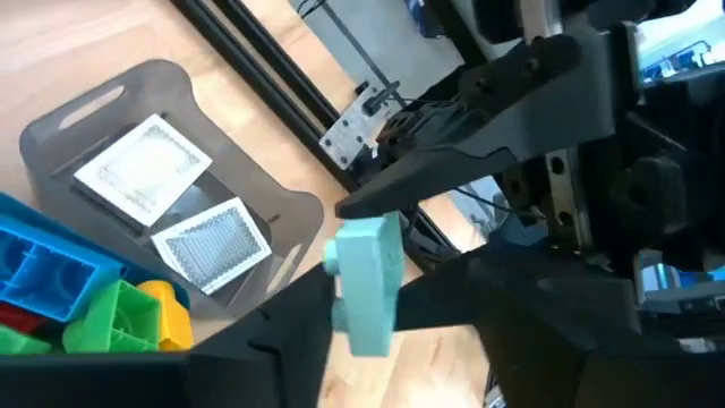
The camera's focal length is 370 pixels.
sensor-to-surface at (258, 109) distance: 447 mm.
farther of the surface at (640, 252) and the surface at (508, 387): The surface at (640, 252).
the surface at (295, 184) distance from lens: 449 mm.
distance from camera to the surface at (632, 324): 117 mm.
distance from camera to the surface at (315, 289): 84 mm.
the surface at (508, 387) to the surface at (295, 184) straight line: 391 mm.
